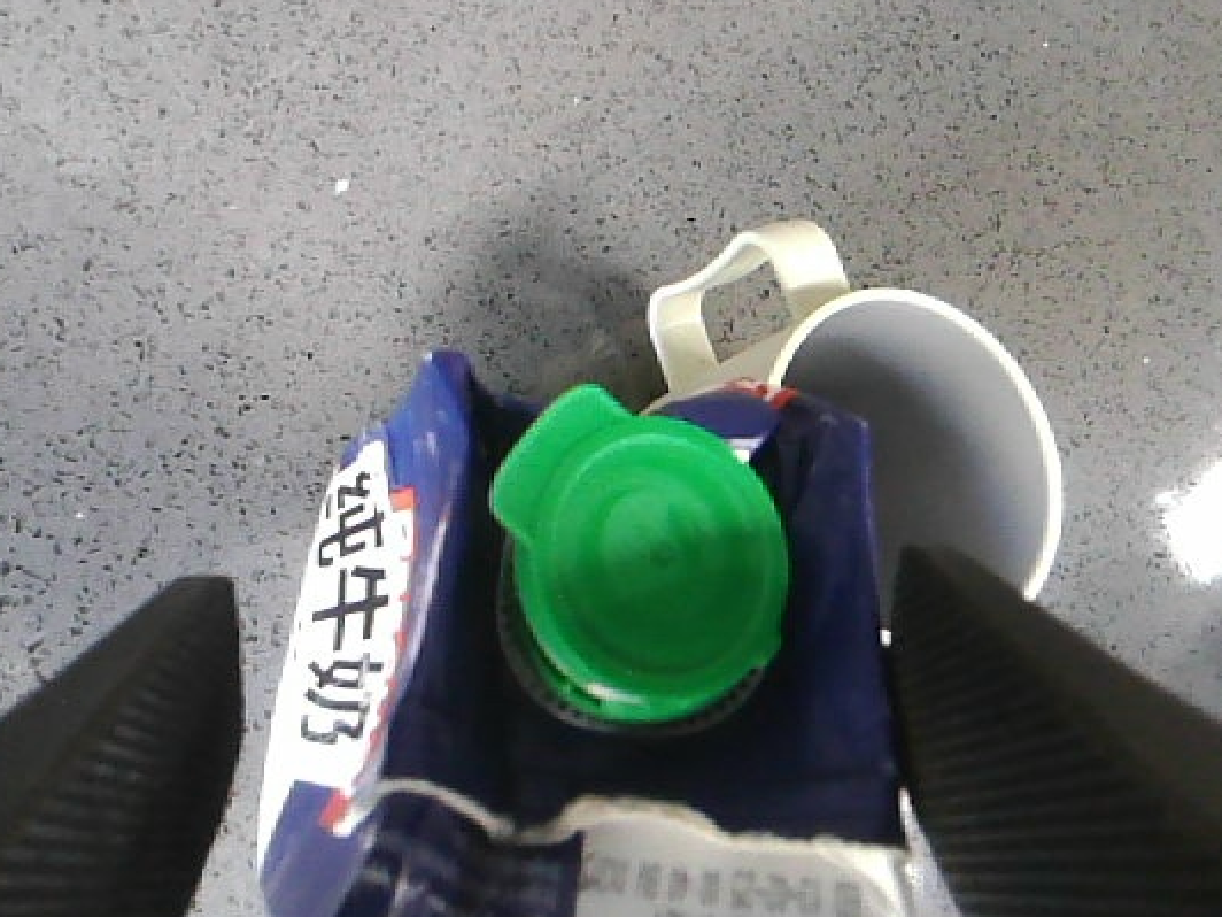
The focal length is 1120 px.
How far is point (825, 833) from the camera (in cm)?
9.3
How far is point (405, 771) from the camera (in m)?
0.090
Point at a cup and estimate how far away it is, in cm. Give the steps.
Location: (940, 440)
Endpoints: (717, 257), (1045, 578)
Apparent size = sqrt((1045 - 717)**2 + (578 - 257)**2) = 459 px
True size ~ 11.9 cm
Distance from the camera = focal length * true size / apparent size = 1120 * 11.9 / 459 = 29.0 cm
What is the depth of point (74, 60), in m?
0.317
